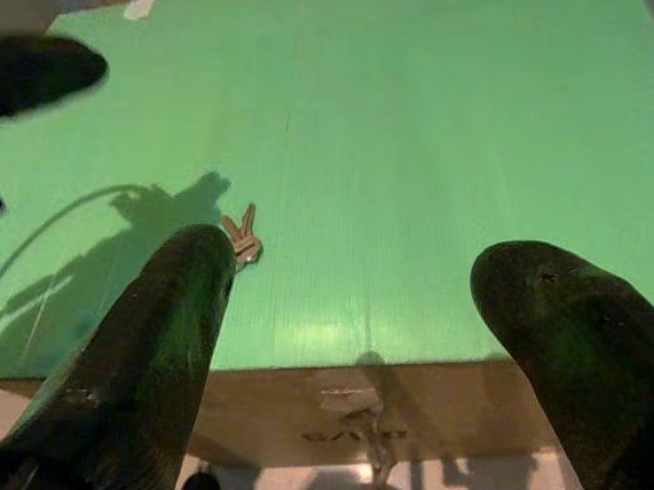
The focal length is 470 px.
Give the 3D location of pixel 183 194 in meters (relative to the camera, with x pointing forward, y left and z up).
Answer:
(0.341, 0.105, 0.037)

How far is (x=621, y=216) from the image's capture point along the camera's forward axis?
0.269 metres

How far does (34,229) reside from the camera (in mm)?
350

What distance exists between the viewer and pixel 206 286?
0.085 metres

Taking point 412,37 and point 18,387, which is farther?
point 412,37

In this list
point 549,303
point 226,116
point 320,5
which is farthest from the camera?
point 320,5

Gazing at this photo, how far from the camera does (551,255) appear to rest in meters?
0.085

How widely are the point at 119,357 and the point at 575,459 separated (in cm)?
7.2

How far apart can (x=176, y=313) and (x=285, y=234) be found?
23.6 cm

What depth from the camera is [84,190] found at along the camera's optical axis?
0.362m

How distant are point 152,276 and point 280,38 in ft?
1.328

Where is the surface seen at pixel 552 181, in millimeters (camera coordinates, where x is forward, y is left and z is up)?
(290, -141, 40)

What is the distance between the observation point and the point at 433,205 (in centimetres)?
29.7

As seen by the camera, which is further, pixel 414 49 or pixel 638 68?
pixel 414 49

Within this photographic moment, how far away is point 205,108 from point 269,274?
0.179m

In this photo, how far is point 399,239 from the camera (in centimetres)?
28.9

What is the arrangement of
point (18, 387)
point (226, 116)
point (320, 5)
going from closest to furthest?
point (18, 387) → point (226, 116) → point (320, 5)

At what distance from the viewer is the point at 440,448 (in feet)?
1.717

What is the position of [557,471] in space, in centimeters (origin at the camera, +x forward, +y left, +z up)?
(60.5, -29.6, -29.1)

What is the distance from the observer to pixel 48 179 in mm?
378

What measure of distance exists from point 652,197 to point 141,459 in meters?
0.306

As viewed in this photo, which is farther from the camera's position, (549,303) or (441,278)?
(441,278)

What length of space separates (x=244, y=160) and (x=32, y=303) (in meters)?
0.173
